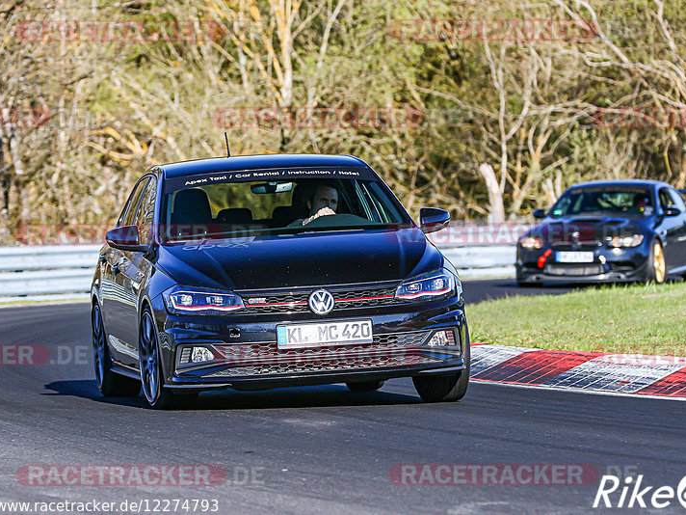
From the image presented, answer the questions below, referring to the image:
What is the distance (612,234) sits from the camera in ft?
128

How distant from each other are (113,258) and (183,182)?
142cm

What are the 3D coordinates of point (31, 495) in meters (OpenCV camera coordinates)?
(-1.35, 1.03, 12.07)

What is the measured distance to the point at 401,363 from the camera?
16.4 m

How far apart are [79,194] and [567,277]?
69.4 ft

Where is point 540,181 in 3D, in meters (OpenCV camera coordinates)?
(5.48, -2.09, 77.45)

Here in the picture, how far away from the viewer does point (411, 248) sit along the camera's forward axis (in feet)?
56.6

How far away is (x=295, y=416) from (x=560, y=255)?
2343 centimetres

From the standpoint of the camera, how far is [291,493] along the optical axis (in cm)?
1180

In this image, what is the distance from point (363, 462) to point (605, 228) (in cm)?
2652

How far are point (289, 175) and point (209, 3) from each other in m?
50.4

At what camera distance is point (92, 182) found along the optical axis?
6020cm

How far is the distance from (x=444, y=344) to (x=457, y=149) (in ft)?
201

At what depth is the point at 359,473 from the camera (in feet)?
41.4

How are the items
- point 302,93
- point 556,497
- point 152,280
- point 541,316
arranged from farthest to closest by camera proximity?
point 302,93, point 541,316, point 152,280, point 556,497

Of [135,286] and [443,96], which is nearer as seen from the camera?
[135,286]

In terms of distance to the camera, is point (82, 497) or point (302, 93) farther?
point (302, 93)

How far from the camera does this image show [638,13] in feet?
231

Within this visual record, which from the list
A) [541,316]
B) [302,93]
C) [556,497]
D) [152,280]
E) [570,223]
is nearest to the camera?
[556,497]

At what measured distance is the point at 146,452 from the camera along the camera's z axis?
14115mm

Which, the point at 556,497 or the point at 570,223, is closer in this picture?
the point at 556,497

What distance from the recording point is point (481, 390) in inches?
761

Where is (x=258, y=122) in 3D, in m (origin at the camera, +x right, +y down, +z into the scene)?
(-1.95, -3.11, 64.68)
